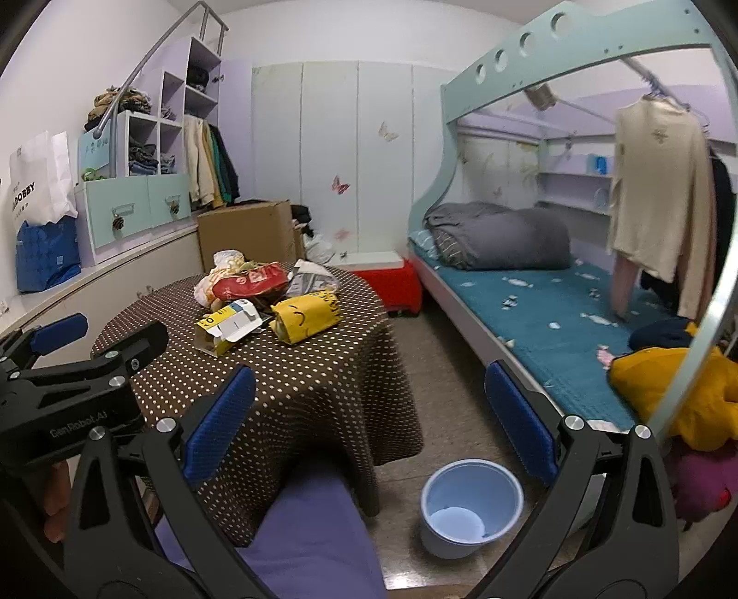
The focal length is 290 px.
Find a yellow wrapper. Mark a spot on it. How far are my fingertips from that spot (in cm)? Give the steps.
Where the fingertips would meet: at (373, 362), depth: about 12.9 cm
Yellow wrapper: at (300, 317), depth: about 38.4 cm
Ahead = object depth - fingertip depth = 38.4 - 12.9 = 25.5 cm
Right of the fingertips: about -9.8 cm
Down from the fingertips: about 0.9 cm
Straight-line distance = sqrt(ahead^2 + right^2 + down^2) = sqrt(25.5^2 + (-9.8)^2 + 0.9^2) = 27.3 cm
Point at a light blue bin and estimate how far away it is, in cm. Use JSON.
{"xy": [473, 500], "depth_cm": 60.6}
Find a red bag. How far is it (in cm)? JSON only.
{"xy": [262, 285], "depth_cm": 43.0}
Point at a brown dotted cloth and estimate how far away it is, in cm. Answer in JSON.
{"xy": [336, 390], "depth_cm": 33.8}
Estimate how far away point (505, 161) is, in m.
1.908
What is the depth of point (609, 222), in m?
1.325
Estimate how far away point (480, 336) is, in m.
0.986
